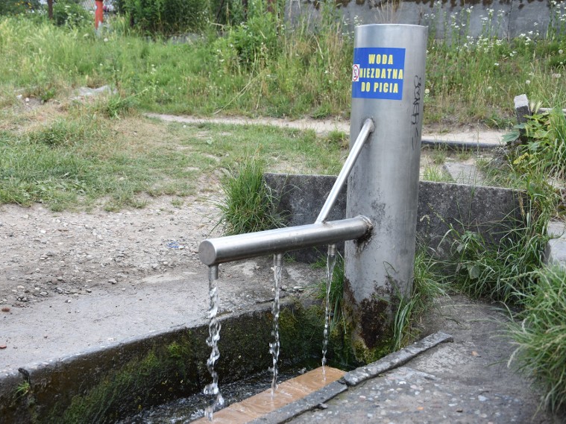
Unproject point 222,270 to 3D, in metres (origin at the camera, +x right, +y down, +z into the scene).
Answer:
(-0.38, 0.37, 3.87)

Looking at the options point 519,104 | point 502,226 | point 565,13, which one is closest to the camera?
point 502,226

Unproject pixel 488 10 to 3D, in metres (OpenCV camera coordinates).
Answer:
(2.88, -2.83, 8.77)

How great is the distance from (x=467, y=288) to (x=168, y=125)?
14.0ft

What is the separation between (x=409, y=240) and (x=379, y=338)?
512 mm

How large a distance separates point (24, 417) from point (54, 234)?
70.8 inches

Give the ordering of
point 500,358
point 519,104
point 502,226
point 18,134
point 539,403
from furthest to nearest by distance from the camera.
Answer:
1. point 18,134
2. point 519,104
3. point 502,226
4. point 500,358
5. point 539,403

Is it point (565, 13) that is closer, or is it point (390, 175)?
point (390, 175)

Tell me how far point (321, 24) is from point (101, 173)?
4.75 m

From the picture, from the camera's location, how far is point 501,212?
3473mm

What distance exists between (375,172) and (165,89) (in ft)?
18.9

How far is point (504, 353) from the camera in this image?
278 cm

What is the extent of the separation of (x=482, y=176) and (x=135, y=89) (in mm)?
4892

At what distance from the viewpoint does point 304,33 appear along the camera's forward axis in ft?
29.0

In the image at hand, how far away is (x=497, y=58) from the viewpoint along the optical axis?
25.3 feet

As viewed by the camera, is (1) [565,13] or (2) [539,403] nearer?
(2) [539,403]

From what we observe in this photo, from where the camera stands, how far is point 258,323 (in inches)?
130

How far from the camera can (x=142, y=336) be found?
288 cm

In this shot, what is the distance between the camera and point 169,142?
6206mm

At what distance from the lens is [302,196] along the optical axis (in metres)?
4.02

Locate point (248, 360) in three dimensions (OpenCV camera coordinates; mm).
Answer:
(-182, 789, 3309)

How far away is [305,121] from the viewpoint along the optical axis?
7148mm

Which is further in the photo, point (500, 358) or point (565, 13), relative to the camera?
point (565, 13)
